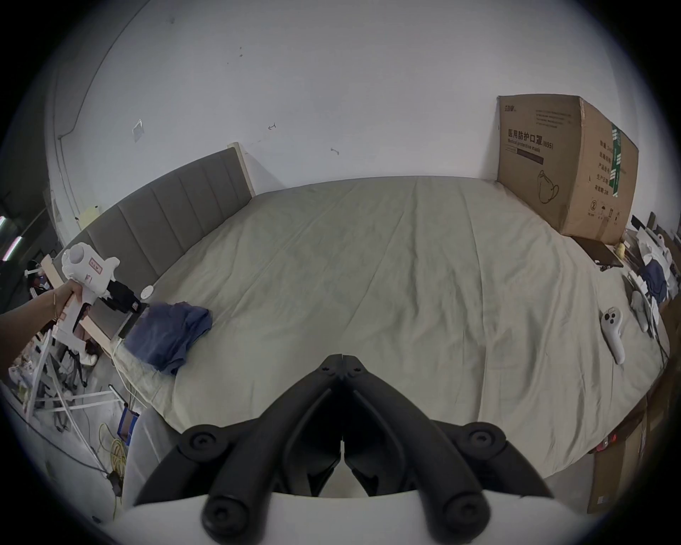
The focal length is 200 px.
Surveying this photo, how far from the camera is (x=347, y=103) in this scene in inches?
31.15

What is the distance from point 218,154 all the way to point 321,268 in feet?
3.227

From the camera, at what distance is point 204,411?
222mm

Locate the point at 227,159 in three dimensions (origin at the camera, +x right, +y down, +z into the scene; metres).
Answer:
(-0.644, -0.653, 0.925)

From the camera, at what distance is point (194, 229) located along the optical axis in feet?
2.509

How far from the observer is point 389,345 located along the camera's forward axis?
28.1cm

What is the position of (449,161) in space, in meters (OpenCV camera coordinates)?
(0.586, -0.596, 0.877)

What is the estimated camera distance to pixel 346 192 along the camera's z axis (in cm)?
85.0

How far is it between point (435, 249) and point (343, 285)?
0.760ft

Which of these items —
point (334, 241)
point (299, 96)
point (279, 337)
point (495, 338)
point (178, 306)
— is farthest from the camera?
point (299, 96)

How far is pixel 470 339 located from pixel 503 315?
88 mm

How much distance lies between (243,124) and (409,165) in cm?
101.1

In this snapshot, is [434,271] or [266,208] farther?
[266,208]

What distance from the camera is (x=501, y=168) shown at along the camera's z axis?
2.529ft

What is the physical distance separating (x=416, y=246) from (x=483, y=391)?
1.129ft

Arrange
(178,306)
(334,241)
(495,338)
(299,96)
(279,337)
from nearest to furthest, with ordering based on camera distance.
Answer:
(495,338), (279,337), (178,306), (334,241), (299,96)

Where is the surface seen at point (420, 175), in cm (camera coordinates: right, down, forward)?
(43.7, -53.5, 96.6)

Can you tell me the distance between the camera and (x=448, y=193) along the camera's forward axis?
70.2 centimetres

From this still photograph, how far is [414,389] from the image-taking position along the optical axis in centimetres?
22.2

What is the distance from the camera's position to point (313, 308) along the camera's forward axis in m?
0.364

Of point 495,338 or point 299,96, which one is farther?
point 299,96

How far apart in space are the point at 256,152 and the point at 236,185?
0.245 m

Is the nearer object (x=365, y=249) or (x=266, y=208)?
(x=365, y=249)
